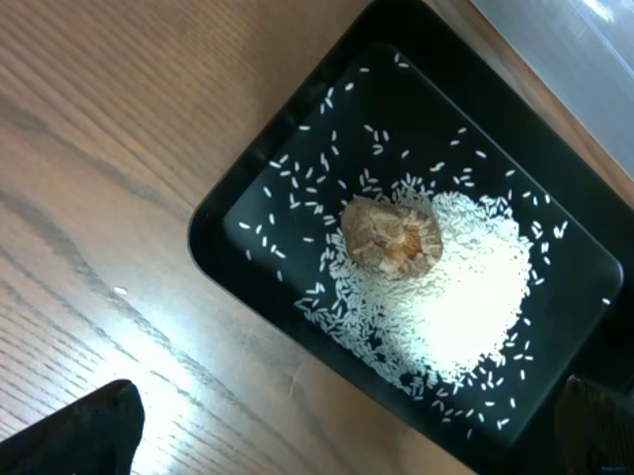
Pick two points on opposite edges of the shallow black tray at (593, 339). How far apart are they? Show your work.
Real size ~ 28.2 cm
Opposite edges: (280, 112), (628, 383)
Size in the image = sqrt((628 - 280)**2 + (383 - 112)**2) = 441 px
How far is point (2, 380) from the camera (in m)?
0.24
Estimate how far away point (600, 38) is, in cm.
24.1
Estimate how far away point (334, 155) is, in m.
0.27
